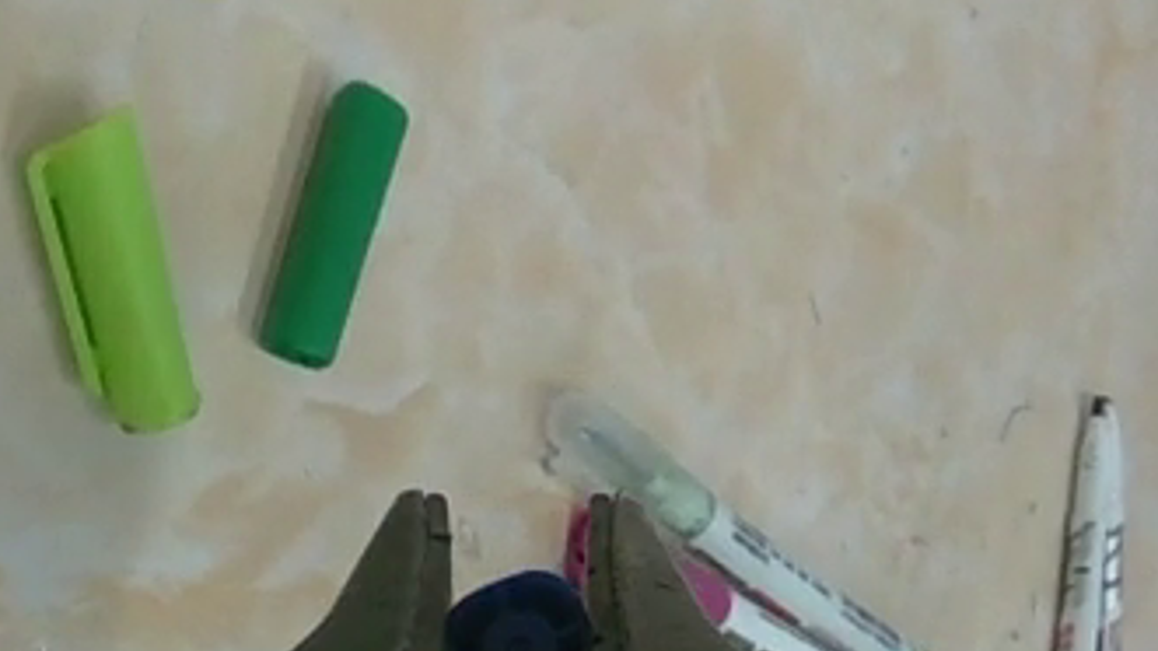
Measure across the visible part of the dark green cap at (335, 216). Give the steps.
Actual span ≈ 4.3 cm
Endpoints: (290, 363), (375, 88)
Span in pixels = √((375 − 290)² + (363 − 88)²) = 288 px
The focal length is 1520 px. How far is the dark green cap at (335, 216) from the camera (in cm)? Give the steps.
Distance = focal length × actual span ÷ span in pixels = 1520 × 4.3 ÷ 288 = 22.7 cm
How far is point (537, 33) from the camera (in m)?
0.268
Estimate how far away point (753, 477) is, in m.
0.315
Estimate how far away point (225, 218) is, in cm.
21.8
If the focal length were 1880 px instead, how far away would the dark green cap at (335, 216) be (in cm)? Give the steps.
Distance = focal length × actual span ÷ span in pixels = 1880 × 4.3 ÷ 288 = 28.1 cm
